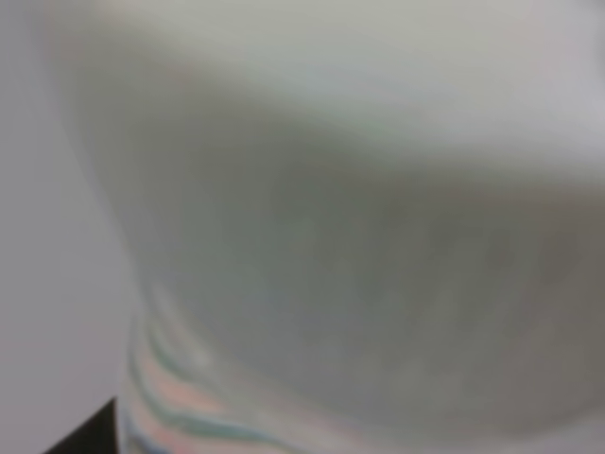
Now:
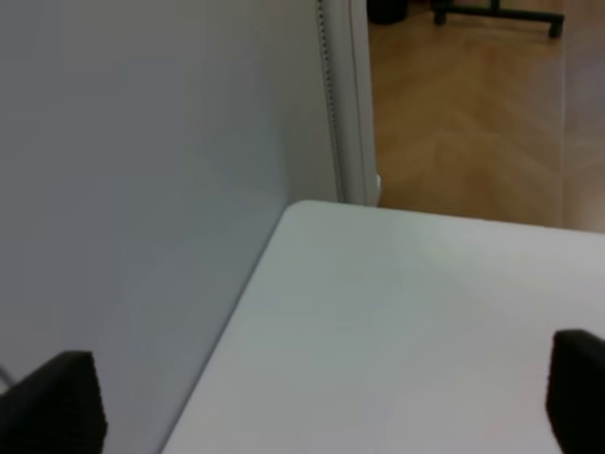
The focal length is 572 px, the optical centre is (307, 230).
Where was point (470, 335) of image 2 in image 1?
out of view
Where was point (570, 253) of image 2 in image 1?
out of view
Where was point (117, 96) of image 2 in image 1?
out of view
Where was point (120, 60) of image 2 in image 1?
out of view
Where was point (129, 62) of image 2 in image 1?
out of view
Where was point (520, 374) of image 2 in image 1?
out of view
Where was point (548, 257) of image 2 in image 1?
out of view
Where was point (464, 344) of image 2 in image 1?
out of view
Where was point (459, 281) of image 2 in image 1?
out of view
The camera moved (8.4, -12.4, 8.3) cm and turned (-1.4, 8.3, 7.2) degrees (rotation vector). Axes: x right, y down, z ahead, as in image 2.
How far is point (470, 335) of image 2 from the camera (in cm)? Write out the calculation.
In image 1: out of view, so can't triangulate
Estimated depth ≈ 52.3 cm
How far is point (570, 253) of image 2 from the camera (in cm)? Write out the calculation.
In image 1: out of view, so can't triangulate
Estimated depth ≈ 57.7 cm
